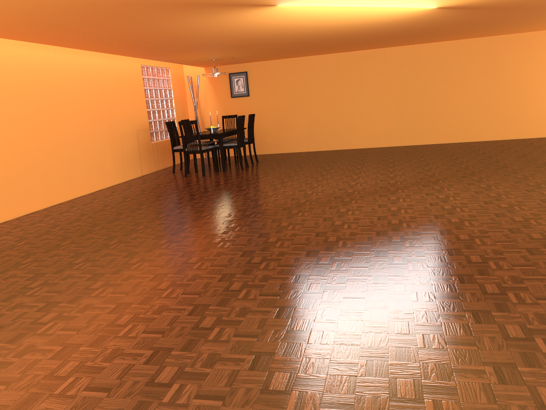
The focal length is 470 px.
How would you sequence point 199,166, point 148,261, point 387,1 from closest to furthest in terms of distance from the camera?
1. point 148,261
2. point 387,1
3. point 199,166

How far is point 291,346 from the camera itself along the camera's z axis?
185 centimetres

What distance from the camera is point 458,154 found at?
6783 millimetres

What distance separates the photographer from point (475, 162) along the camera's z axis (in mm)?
5941

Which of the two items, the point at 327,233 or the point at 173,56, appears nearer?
the point at 327,233

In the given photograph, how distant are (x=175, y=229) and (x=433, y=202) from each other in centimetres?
218

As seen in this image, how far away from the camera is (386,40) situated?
23.2 ft

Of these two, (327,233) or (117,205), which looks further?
(117,205)

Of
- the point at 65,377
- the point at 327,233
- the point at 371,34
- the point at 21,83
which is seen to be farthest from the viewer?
the point at 371,34

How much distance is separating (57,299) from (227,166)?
5250 mm

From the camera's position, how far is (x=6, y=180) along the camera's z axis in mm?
4809

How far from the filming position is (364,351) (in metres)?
1.77

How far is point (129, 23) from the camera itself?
4.11 metres

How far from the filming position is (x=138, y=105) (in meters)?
7.41

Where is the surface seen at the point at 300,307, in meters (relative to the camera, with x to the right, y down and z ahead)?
(0.13, 0.47, 2.19)

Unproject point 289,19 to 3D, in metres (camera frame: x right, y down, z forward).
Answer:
(0.16, -1.80, 4.58)

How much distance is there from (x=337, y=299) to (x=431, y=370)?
690mm

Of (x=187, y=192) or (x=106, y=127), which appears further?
(x=106, y=127)

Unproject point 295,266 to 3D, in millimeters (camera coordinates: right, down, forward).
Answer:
(129, 355, 2751)

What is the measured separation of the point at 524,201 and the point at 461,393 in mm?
2783

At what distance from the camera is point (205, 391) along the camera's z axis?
1605 millimetres

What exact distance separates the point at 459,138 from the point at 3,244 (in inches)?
282

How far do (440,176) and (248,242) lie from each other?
2.79 metres
